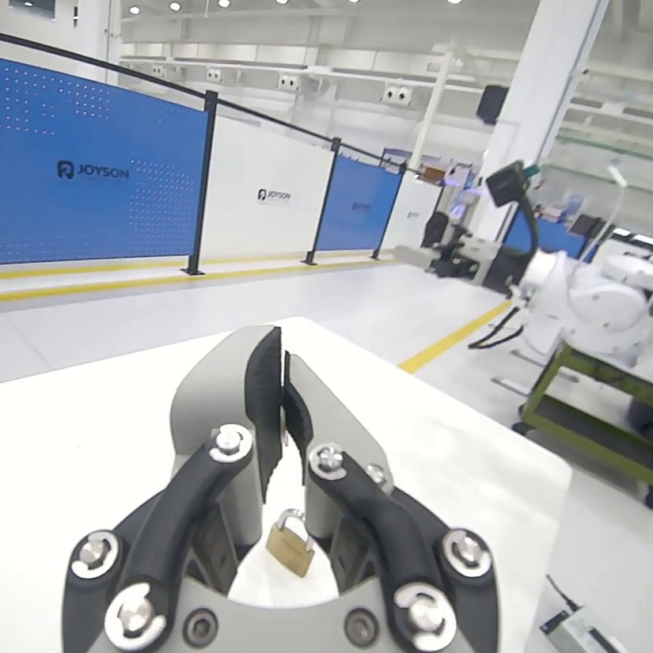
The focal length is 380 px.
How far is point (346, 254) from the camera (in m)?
4.456
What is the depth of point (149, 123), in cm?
209.1
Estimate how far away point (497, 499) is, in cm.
49.2
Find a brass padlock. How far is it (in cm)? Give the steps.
Location: (287, 548)
Endpoints: (274, 525), (314, 554)
Apparent size = √((314 - 274)² + (554 - 525)²) = 49 px
True size ≈ 4.3 cm
Depth = focal length × true size / apparent size = 380 × 4.3 / 49 = 33.3 cm
